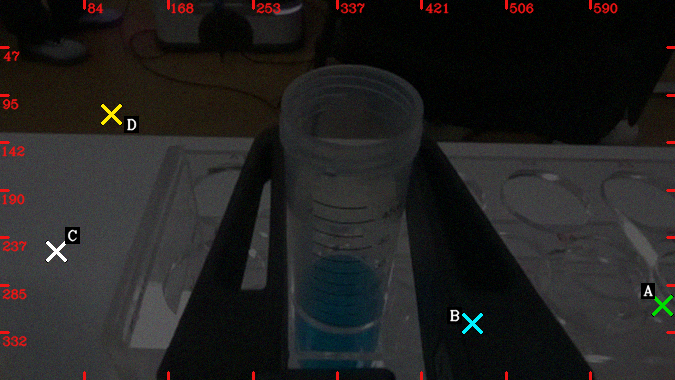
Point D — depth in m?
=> 1.458
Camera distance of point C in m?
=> 0.217
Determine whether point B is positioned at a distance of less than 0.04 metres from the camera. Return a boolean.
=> False
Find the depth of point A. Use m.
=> 0.220
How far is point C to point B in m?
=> 0.207
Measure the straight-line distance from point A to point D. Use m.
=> 1.540
